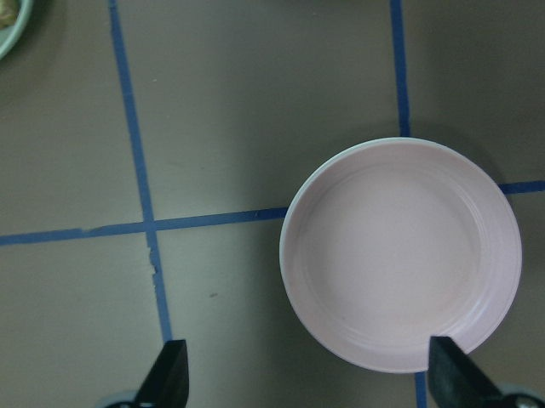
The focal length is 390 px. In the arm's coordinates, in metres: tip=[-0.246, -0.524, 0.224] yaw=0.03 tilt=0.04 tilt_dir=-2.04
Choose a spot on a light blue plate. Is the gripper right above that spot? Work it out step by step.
Light blue plate: at (10, 34)
Spot straight below the gripper: (292, 236)
Gap right in the picture ≈ -0.255 m
Gap up in the picture ≈ 0.187 m
Picture right, in the arm's axes = (cos(yaw), sin(yaw)) = (cos(0.03), sin(0.03)) = (1.000, 0.030)
Picture up, in the arm's axes = (-sin(yaw), cos(yaw)) = (-0.030, 1.000)
Move = gap right * picture right + gap up * picture up = -0.255 * (1.000, 0.030) + 0.187 * (-0.030, 1.000) = (-0.261, 0.179) m
Target = tip + move = (-0.246, -0.524) + (-0.261, 0.179) = (-0.507, -0.345) m
Distance to move = sqrt((-0.261)^2 + 0.179^2) = 0.316 m
Lined up (within 0.02 m)? 0.316 >= 0.02, so no
